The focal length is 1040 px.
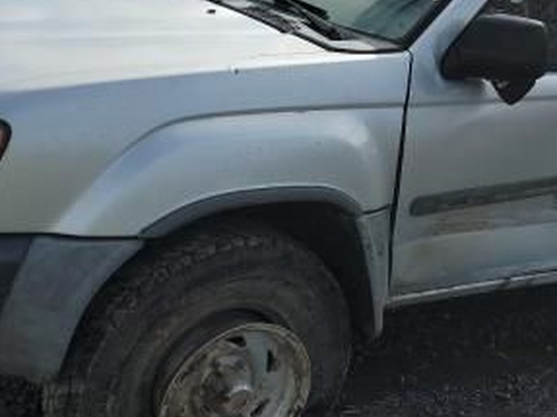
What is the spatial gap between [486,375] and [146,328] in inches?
64.4

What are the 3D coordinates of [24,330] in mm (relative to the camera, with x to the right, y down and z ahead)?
(-636, 306, 2693)

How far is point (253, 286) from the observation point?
2.96m

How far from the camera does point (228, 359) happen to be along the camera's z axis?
3.03 m

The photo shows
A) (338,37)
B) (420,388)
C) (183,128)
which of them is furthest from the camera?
(420,388)

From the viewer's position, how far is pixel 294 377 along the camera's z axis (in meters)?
3.18

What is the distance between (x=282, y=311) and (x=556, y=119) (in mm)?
1162

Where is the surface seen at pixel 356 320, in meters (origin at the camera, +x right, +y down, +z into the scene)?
(0.25, 0.36, 3.33)

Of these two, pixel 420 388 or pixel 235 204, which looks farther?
pixel 420 388

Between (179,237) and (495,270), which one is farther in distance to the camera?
(495,270)

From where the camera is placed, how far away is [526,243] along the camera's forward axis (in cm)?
356

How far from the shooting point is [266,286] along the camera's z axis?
9.79 ft

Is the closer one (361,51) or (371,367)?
(361,51)

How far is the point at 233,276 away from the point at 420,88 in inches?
32.0

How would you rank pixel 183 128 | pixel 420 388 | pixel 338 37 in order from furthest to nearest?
pixel 420 388 → pixel 338 37 → pixel 183 128

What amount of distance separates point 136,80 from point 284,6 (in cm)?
98

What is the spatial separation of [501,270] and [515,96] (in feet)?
2.17

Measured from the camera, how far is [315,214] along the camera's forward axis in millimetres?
3095

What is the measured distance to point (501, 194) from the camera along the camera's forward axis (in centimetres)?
341

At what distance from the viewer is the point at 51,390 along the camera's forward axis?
2.86 metres

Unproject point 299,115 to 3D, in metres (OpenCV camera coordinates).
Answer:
(0.06, -0.26, 2.91)

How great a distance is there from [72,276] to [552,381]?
6.84ft

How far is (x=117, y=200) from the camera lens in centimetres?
267
